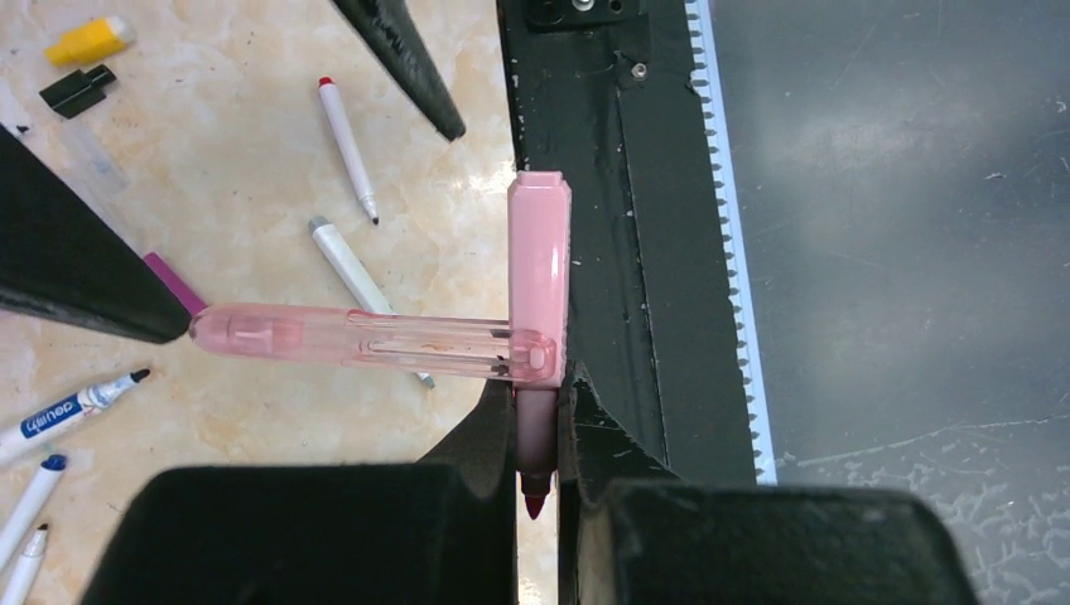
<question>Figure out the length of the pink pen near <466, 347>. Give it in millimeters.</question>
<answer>Roughly 86mm.</answer>
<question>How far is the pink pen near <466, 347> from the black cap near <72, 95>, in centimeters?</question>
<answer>Roughly 30.1cm.</answer>
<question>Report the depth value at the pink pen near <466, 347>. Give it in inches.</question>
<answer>Roughly 4.8in.</answer>
